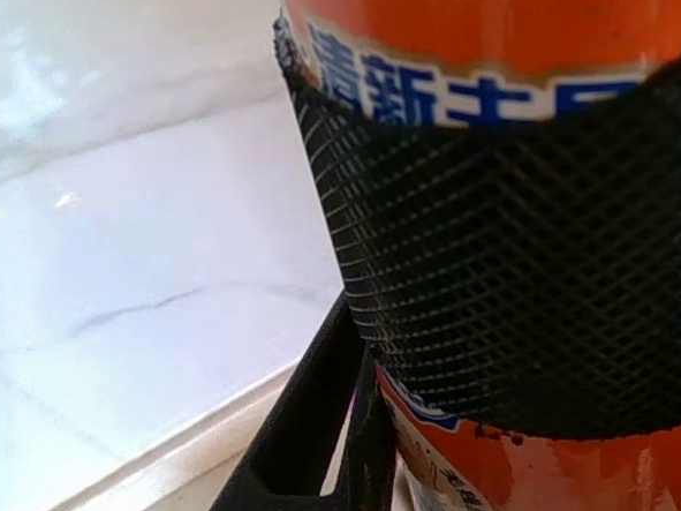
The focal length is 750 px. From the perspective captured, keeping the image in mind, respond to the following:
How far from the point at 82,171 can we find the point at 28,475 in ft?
0.838

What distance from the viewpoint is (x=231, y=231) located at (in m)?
0.508

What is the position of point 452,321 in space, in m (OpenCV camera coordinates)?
(0.011, 0.006, 0.074)

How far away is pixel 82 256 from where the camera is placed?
18.99 inches

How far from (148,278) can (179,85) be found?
0.134 meters

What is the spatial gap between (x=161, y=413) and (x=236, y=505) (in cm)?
52.2

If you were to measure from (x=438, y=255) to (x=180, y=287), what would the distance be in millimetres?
467

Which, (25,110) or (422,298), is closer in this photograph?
(422,298)

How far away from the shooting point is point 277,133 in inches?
18.72

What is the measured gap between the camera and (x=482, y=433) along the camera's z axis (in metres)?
0.082

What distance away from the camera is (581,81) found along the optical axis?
5.5cm

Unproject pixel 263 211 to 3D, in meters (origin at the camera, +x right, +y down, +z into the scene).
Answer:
(-0.047, -0.028, 0.506)

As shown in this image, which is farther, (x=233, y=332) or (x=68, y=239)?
(x=233, y=332)

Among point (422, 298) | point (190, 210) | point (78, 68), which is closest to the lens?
point (422, 298)

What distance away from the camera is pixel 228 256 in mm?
519

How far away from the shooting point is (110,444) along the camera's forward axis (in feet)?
1.930

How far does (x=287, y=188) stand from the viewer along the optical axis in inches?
19.78

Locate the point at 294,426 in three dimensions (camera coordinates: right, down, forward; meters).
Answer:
(-0.006, 0.022, 0.098)

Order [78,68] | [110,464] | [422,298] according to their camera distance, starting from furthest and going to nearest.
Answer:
[110,464] → [78,68] → [422,298]

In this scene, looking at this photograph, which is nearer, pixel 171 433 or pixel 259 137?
pixel 259 137

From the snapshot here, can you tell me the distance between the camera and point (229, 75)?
443mm

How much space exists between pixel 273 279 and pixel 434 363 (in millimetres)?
469

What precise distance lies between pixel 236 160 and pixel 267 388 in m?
0.210
